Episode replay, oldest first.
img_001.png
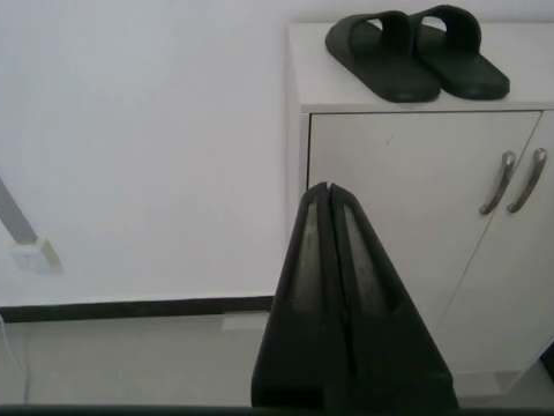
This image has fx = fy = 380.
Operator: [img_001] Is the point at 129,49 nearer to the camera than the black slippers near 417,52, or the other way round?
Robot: The black slippers near 417,52.
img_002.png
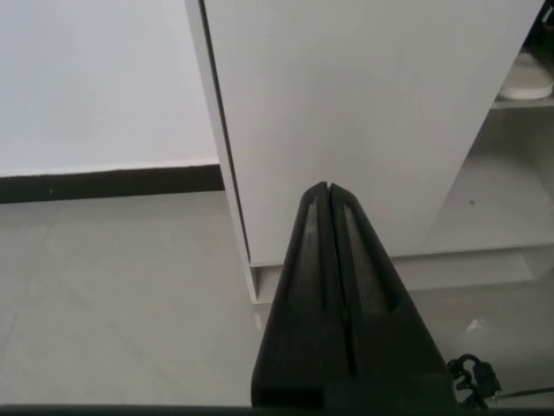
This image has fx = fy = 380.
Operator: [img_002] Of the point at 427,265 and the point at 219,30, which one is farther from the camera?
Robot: The point at 427,265.
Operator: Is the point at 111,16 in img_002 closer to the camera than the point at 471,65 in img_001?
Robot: No.
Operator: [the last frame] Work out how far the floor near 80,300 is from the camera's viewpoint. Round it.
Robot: Approx. 0.62m.
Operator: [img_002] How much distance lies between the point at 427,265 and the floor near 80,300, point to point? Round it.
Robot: Approx. 0.57m.
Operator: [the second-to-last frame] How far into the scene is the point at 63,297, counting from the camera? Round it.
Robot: Approx. 0.93m.
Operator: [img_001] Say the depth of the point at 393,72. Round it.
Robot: Approx. 0.36m.
